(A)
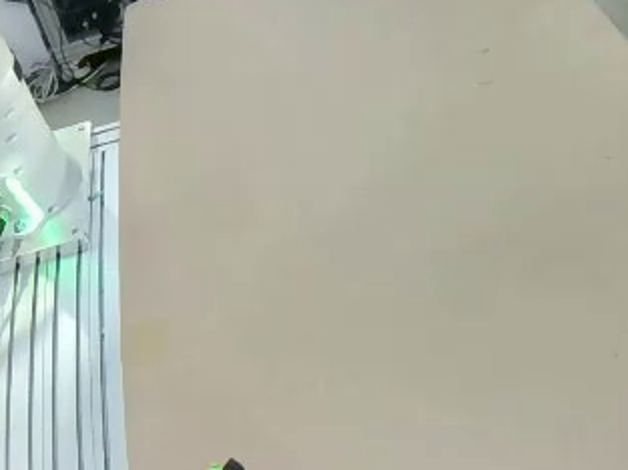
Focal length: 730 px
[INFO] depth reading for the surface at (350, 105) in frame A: 30.2 in.
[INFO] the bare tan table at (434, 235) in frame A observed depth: 24.9 in.
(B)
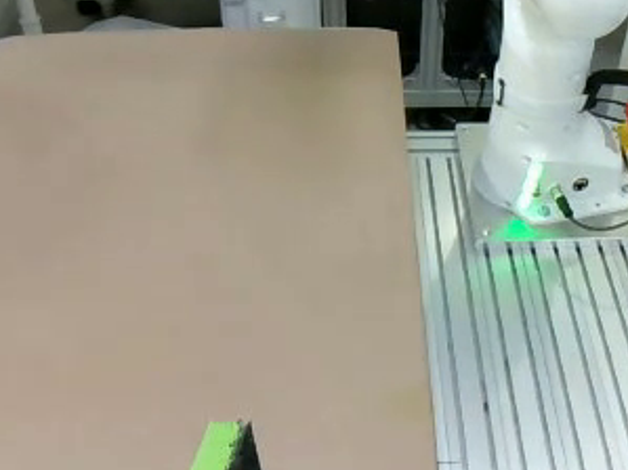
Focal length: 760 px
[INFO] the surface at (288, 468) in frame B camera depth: 23.2 in.
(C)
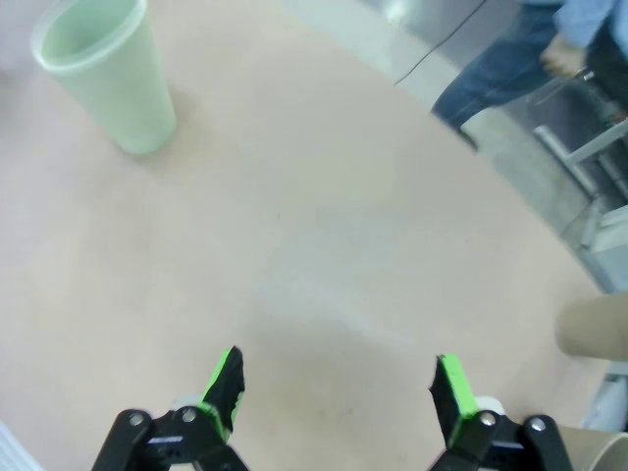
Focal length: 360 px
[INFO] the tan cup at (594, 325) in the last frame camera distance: 11.0 in.
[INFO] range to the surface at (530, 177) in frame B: 36.6 in.
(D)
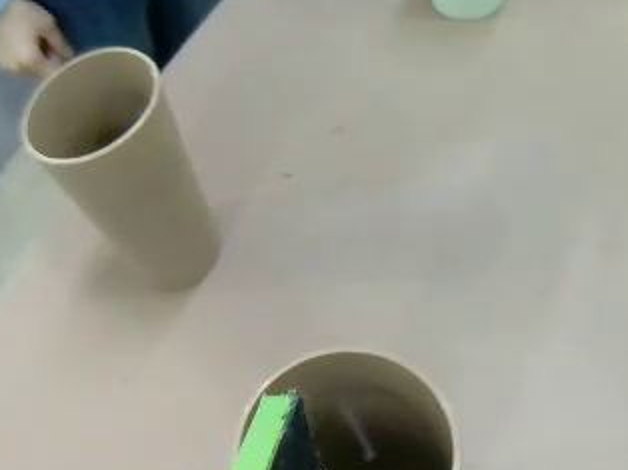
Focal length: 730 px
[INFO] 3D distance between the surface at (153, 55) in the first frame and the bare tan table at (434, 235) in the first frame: 18.9 in.
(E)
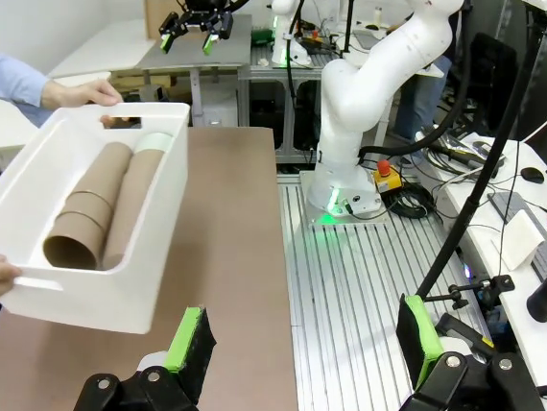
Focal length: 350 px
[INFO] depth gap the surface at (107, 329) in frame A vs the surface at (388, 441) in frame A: 11.8 in.
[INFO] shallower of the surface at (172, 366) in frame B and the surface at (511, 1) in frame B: The surface at (172, 366) in frame B.
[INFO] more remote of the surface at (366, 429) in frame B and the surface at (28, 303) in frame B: The surface at (28, 303) in frame B.
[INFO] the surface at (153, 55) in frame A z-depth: 35.6 in.
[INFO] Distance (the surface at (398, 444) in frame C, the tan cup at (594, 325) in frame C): 9.6 in.
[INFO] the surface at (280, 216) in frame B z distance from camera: 31.2 in.
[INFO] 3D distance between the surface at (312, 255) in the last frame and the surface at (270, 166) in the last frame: 10.2 in.
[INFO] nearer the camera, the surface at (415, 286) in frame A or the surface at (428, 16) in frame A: The surface at (415, 286) in frame A.
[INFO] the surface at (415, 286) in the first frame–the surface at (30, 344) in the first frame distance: 19.2 in.
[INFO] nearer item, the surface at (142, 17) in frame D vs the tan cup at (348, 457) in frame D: The tan cup at (348, 457) in frame D.
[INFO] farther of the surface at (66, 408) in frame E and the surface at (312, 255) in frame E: The surface at (312, 255) in frame E.
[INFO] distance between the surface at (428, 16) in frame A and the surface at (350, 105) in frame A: 7.6 in.
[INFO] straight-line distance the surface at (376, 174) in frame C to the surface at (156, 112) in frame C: 8.5 in.
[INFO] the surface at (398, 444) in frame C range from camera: 11.7 in.
